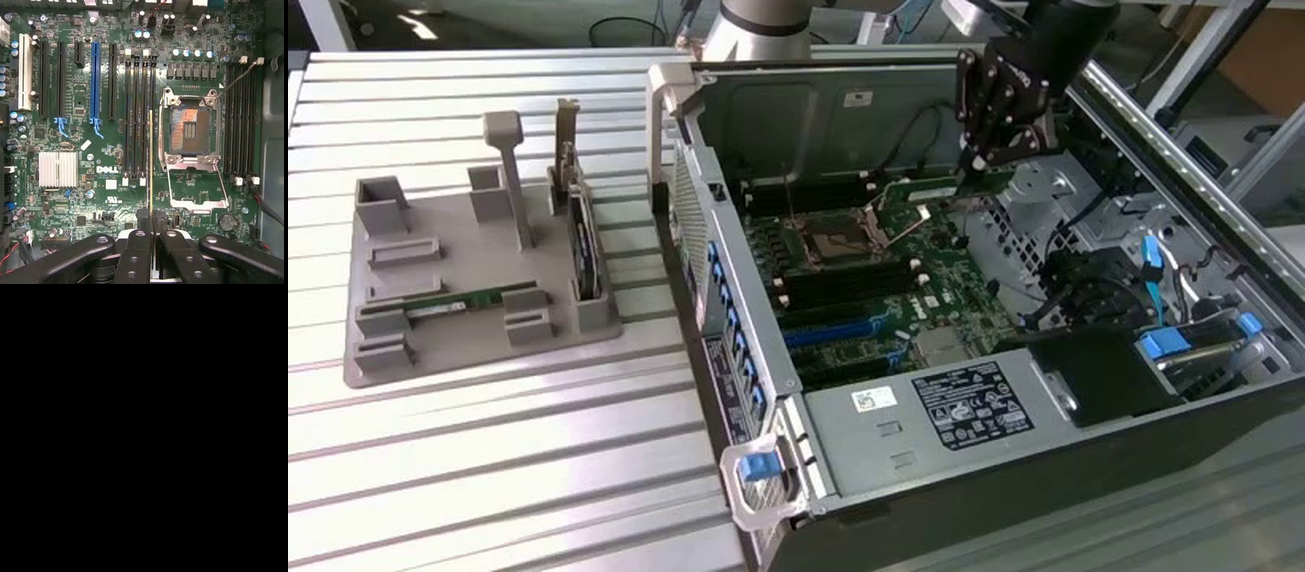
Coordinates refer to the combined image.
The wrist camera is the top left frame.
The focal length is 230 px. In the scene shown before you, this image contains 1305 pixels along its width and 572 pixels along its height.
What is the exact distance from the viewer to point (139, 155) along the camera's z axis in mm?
285

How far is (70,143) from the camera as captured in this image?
0.931 feet

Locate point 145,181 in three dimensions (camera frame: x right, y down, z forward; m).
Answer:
(0.004, 0.047, 0.276)

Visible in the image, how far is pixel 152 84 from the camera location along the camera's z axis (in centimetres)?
28.5

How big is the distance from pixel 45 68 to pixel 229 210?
0.287 metres

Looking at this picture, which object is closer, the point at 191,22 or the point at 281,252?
the point at 281,252

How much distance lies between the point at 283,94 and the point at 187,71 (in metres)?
0.111

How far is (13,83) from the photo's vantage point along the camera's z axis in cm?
27.8

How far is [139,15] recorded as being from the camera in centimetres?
27.6

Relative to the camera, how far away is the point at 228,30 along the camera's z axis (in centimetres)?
29.1

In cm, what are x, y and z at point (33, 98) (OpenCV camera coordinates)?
(-13.0, -5.2, 27.9)

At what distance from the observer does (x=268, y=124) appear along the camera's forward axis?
28.6 centimetres

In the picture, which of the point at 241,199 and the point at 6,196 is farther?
the point at 241,199

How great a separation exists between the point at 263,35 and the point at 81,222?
325 mm

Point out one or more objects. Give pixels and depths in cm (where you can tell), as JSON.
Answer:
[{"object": "empty processor socket", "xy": [191, 133], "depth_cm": 28.9}, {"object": "gpu", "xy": [151, 159]}]

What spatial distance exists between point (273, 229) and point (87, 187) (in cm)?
22.5

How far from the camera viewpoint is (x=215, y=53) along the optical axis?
29.0cm
